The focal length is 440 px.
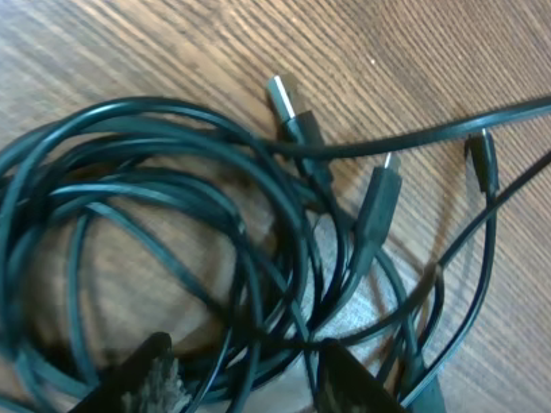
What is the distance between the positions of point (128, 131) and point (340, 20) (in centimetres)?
7.6

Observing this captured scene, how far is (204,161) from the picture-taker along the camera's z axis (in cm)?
12.8

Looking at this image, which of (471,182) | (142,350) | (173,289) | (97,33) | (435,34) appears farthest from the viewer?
(471,182)

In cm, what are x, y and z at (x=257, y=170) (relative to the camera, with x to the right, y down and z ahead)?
(-0.5, -1.0, 12.3)

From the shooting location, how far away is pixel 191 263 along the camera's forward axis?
0.440 feet

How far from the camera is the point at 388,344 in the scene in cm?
17.6

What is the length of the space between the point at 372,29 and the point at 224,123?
2.43 inches

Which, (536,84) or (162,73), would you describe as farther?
(536,84)

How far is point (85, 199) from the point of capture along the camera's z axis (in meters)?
0.110

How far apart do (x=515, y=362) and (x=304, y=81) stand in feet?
0.564

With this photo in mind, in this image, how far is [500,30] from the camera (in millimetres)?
166

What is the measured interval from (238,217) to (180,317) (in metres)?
0.037

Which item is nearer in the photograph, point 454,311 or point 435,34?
point 435,34

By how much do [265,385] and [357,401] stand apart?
0.312 ft

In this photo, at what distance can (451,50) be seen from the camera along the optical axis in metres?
0.158

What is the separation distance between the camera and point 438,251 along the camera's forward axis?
17.7 cm

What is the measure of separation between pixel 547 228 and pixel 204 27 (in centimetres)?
17.4

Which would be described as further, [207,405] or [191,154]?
[207,405]

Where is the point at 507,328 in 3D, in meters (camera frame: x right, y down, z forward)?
(0.105, 0.056, 0.205)

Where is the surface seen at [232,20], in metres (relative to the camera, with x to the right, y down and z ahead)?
(-0.012, -0.053, 0.124)

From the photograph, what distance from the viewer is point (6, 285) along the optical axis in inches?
4.11

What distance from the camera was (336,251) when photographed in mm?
152

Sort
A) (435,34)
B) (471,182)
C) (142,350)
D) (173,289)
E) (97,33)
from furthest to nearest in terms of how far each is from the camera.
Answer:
(471,182) > (435,34) > (173,289) > (97,33) > (142,350)
